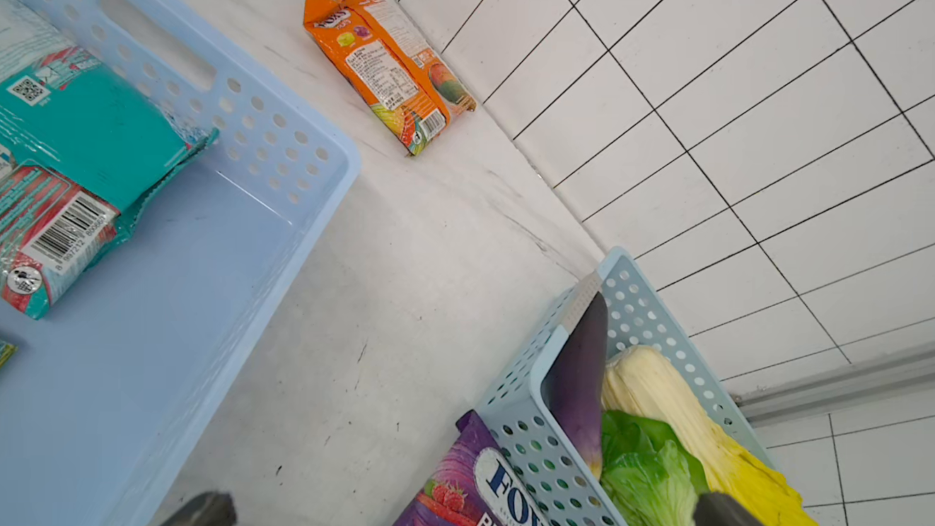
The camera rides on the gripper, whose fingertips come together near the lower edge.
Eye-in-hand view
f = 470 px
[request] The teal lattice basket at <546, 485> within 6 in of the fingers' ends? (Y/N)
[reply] N
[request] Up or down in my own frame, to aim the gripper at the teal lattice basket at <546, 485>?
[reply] down
